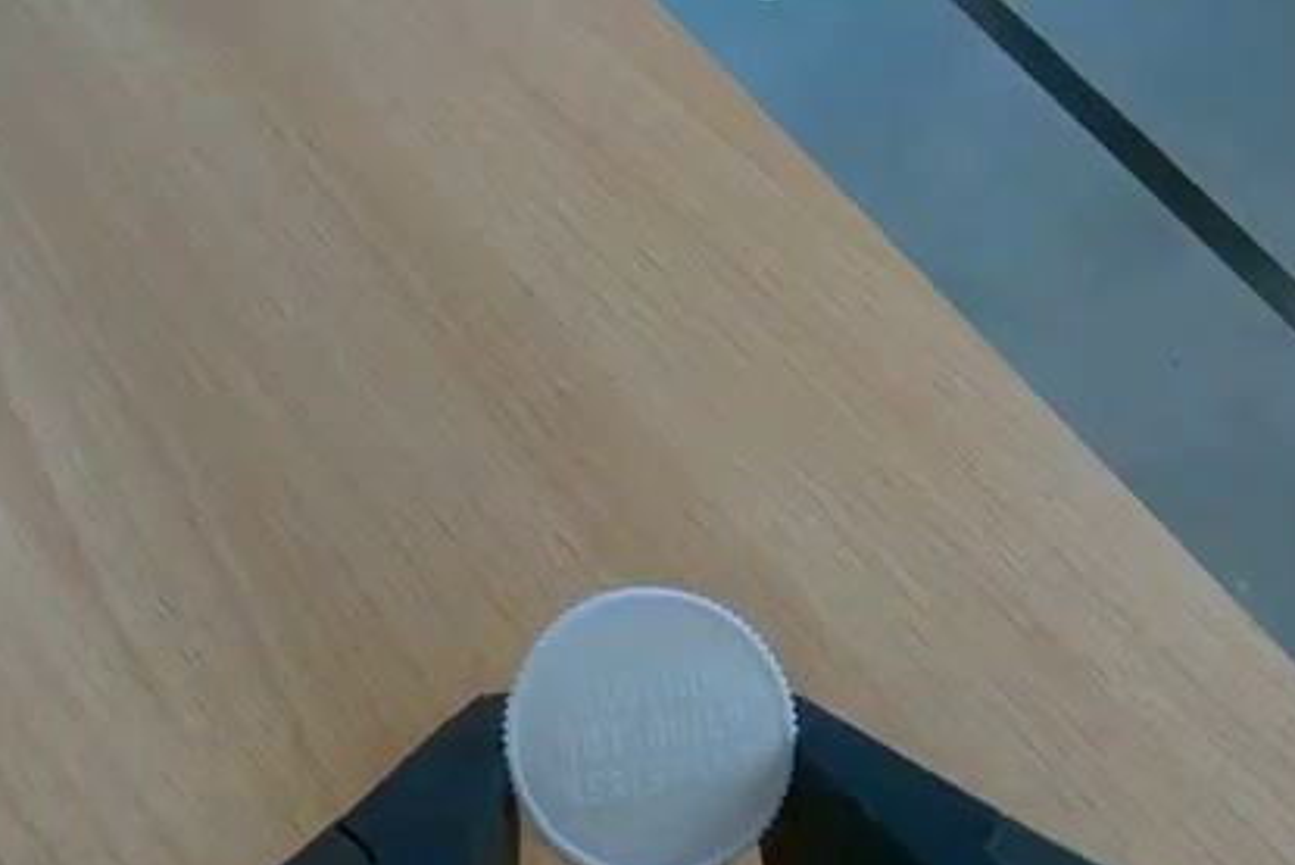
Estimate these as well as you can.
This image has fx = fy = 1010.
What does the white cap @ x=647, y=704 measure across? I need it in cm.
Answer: 2.6cm
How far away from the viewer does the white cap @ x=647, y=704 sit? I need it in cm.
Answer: 9.0cm
